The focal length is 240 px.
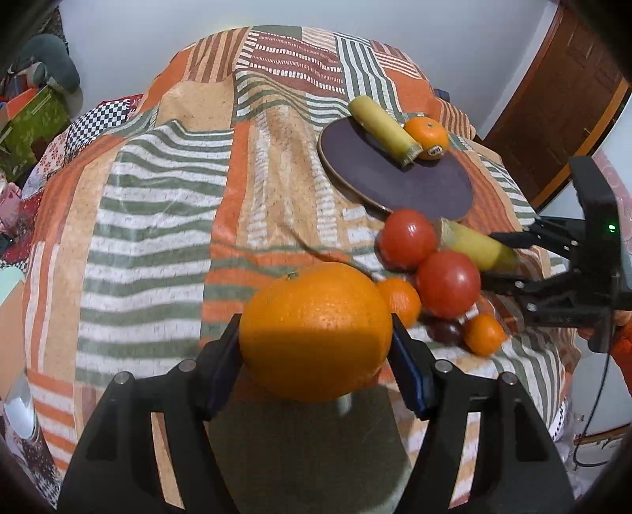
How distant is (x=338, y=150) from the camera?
24.3cm

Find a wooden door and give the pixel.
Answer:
(553,98)

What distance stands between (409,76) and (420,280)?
533 millimetres

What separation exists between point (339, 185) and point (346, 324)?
160 mm

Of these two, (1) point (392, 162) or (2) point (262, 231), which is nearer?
(2) point (262, 231)

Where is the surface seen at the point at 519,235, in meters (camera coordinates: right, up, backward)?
(0.204, 0.020, -0.181)

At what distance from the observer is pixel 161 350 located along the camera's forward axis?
0.12 m

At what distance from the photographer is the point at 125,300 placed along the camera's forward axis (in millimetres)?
138

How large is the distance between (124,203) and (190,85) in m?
0.24

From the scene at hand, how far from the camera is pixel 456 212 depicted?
8.79 inches

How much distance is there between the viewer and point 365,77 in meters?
0.37

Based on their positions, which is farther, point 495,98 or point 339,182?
point 495,98

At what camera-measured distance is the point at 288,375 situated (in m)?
0.08

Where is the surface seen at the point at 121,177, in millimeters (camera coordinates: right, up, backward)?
(-177, 70, -158)

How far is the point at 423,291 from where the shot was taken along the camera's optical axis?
150 millimetres

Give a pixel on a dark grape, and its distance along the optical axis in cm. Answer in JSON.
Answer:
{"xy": [446, 331], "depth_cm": 15.0}

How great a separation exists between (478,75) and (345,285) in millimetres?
2075

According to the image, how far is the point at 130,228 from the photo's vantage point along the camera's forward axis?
0.520 feet

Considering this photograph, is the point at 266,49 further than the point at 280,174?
Yes
